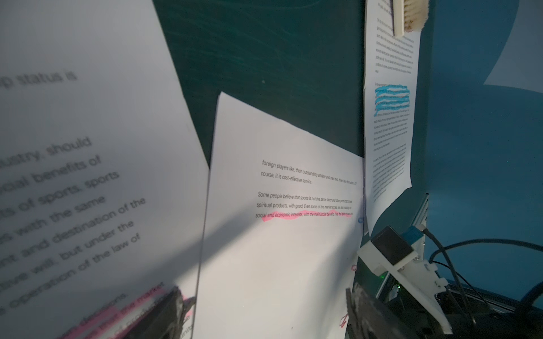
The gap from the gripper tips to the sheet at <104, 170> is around 9 cm.
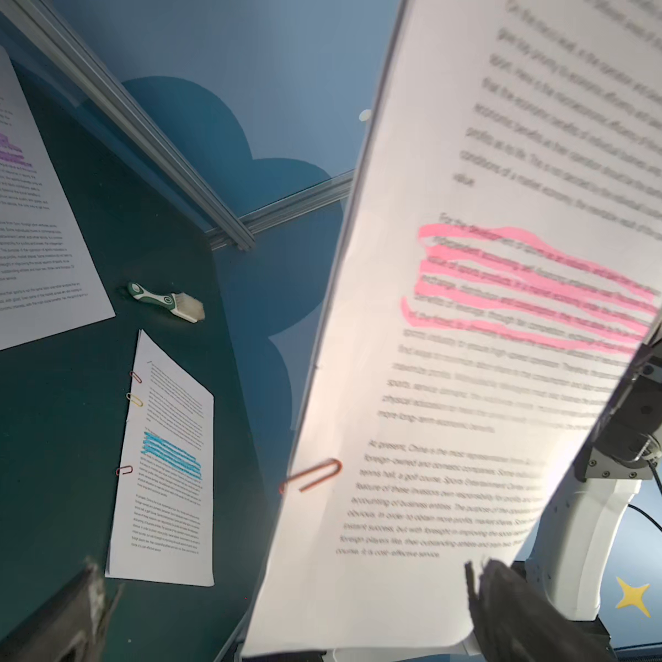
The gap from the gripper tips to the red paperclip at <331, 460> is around 5 cm.
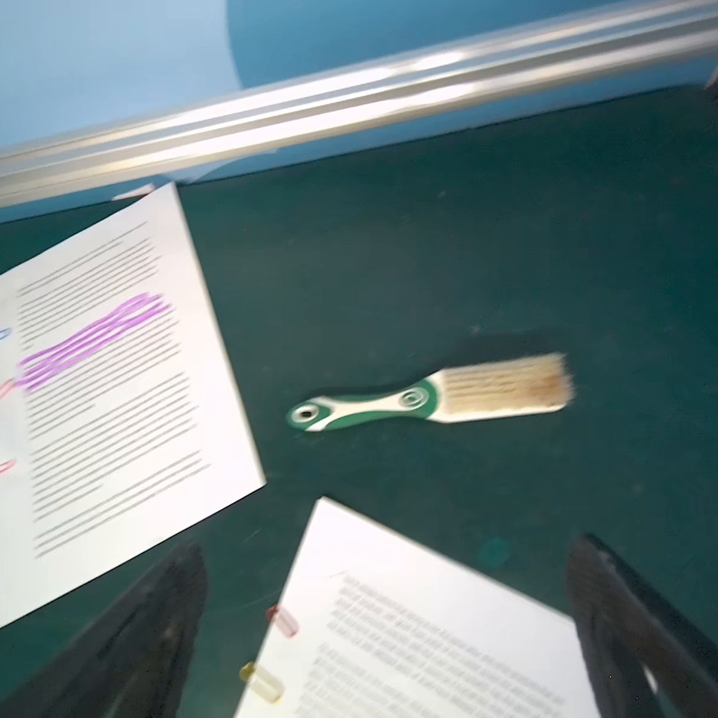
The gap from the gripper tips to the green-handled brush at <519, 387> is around 18 cm.
